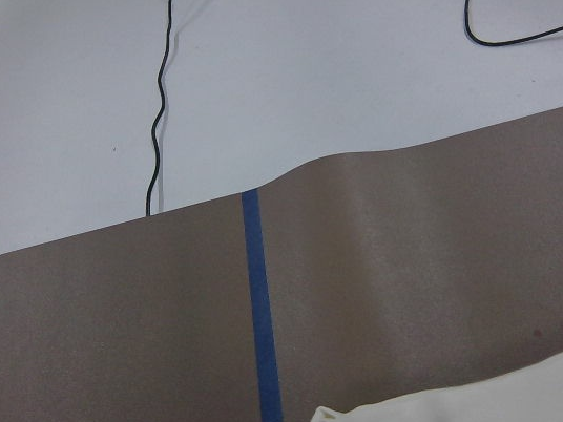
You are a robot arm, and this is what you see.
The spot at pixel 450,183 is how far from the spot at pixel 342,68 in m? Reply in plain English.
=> Best guess: 0.26 m.
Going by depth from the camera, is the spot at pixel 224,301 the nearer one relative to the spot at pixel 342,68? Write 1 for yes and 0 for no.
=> 1
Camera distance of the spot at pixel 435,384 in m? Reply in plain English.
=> It's about 0.21 m away.
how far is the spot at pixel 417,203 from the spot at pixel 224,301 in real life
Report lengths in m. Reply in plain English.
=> approx 0.11 m
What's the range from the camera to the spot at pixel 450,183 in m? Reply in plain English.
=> It's about 0.26 m away.
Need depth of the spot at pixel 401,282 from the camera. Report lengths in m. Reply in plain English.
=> It's roughly 0.24 m from the lens.
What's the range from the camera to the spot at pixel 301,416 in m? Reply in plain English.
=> Roughly 0.22 m.
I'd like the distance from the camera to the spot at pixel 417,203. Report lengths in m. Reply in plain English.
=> Looks like 0.26 m.
